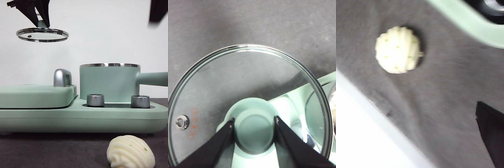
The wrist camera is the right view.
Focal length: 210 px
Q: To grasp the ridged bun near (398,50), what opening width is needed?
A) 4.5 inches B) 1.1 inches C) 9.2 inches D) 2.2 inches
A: D
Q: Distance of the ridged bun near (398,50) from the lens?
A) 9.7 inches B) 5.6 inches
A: A
